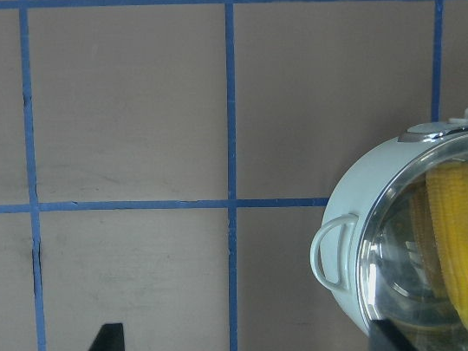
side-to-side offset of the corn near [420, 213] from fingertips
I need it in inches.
Right 8.5 in

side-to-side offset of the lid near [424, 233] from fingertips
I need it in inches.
Right 8.8 in

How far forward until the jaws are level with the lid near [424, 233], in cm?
28.3 cm

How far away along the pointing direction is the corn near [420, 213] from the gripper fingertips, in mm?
280 mm

